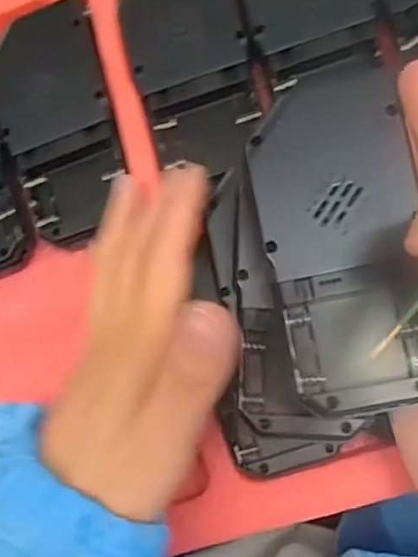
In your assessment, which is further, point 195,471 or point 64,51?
point 64,51

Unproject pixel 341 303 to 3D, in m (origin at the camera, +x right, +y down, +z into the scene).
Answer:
(0.048, 0.010, 0.208)

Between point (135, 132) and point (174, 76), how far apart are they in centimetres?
3.2

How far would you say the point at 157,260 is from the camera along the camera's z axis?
9.08 inches

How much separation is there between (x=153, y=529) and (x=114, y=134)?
18.6 cm

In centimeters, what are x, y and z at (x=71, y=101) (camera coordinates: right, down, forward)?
(-6.8, -8.6, 29.1)

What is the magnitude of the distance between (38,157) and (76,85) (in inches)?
1.54

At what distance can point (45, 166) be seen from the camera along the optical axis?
0.292 m

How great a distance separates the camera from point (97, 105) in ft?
0.949

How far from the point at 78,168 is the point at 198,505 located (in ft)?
0.574

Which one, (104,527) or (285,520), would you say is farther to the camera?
(285,520)

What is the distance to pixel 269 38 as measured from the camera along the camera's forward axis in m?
0.282

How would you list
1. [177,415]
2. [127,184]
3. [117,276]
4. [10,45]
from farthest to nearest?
[10,45], [127,184], [117,276], [177,415]

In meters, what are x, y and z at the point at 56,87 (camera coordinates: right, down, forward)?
(-0.076, -0.093, 0.293)

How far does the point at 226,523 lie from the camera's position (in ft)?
0.823

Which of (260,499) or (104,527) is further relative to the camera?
(260,499)

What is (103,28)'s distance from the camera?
29.9cm

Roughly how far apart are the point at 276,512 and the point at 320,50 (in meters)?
0.215

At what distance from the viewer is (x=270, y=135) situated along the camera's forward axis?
0.695 ft

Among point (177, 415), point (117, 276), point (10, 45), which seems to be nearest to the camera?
point (177, 415)

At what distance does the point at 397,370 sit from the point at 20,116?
0.707 ft

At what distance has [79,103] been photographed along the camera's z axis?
29.0cm

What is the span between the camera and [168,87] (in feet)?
0.933
